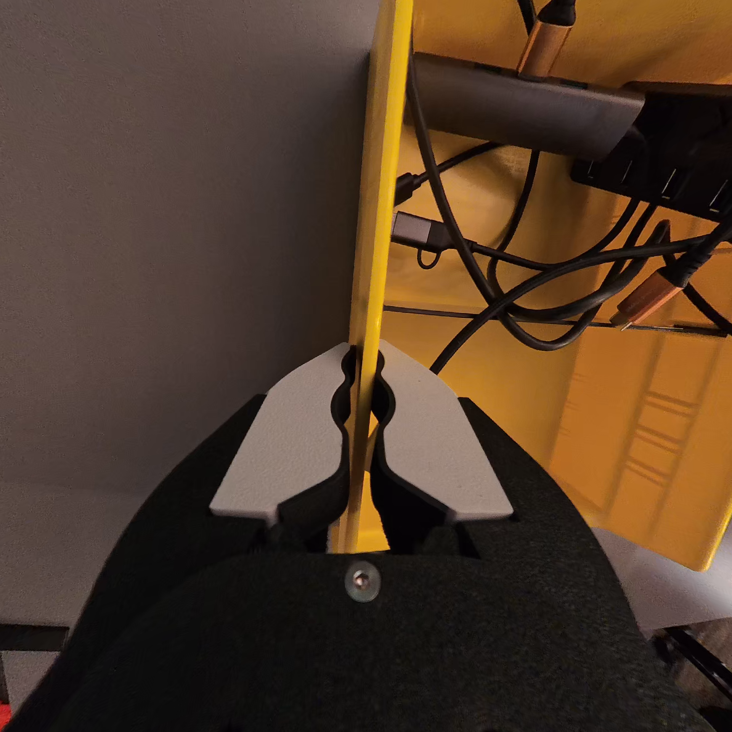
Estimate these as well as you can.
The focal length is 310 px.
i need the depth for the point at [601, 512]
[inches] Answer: Estimated at 8.8 inches.
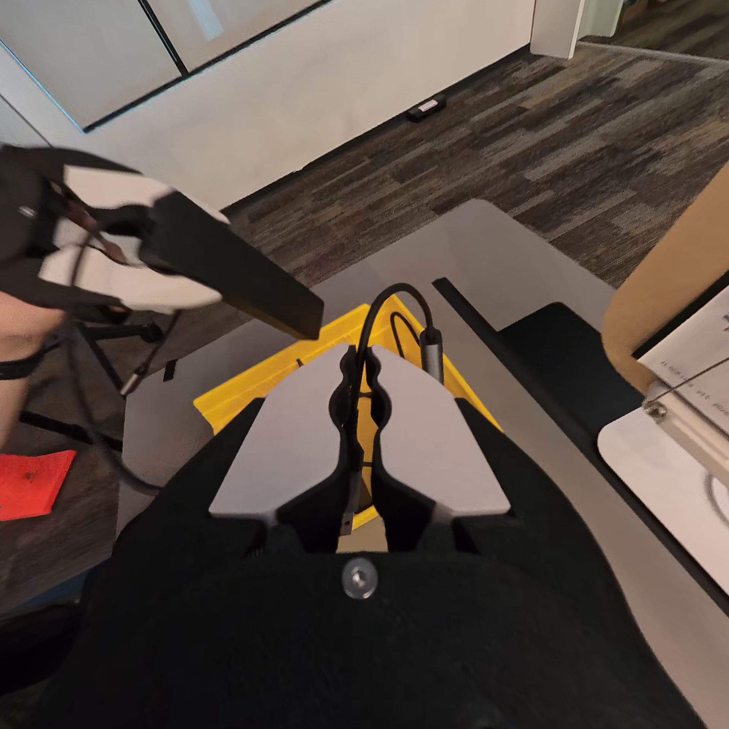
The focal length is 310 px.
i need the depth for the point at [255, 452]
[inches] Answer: Estimated at 3.1 inches.
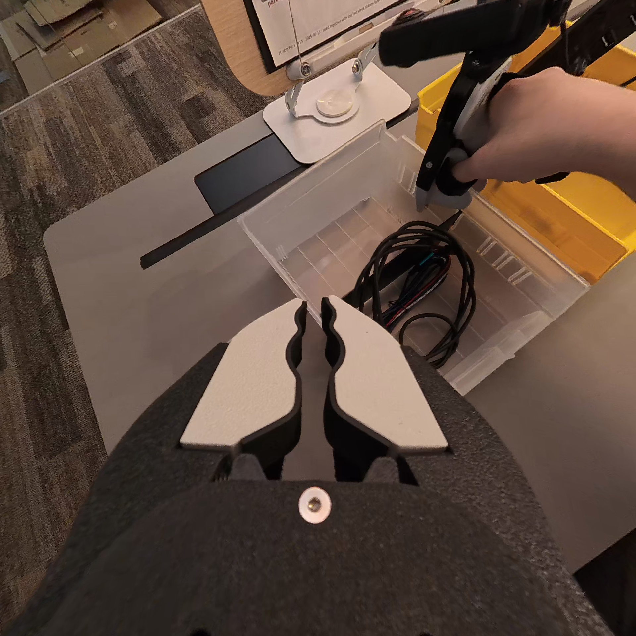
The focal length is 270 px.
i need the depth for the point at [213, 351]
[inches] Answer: Estimated at 3.6 inches.
